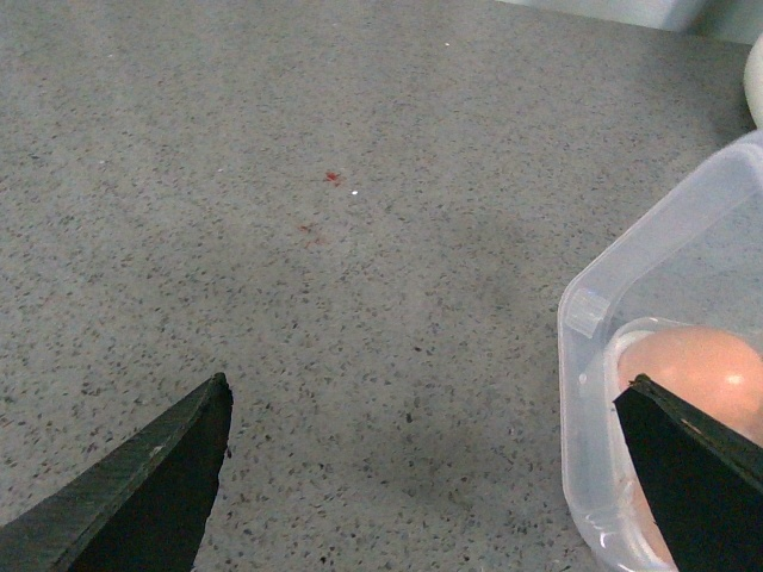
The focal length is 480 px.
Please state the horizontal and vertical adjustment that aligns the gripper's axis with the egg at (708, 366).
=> It's 10 cm right and 3 cm down in the gripper's frame.
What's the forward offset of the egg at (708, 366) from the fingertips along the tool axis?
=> 4 cm along the approach axis.
